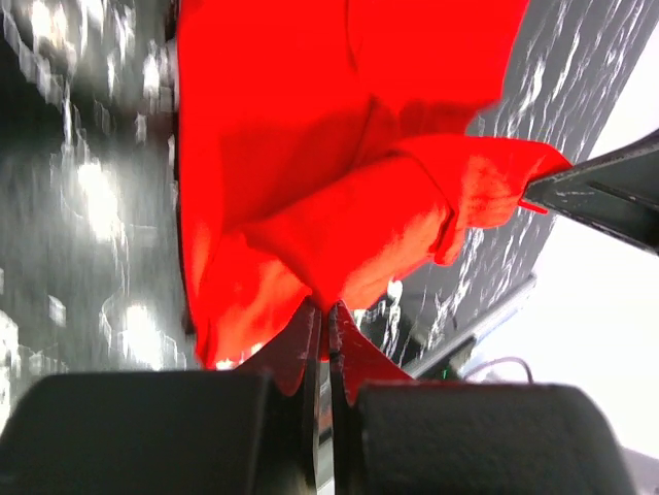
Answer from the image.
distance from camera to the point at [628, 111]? 0.551 metres
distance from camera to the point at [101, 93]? 0.140 metres
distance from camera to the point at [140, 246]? 0.182 metres
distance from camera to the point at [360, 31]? 0.192 metres
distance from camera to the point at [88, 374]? 0.035 metres
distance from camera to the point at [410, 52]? 0.216 metres
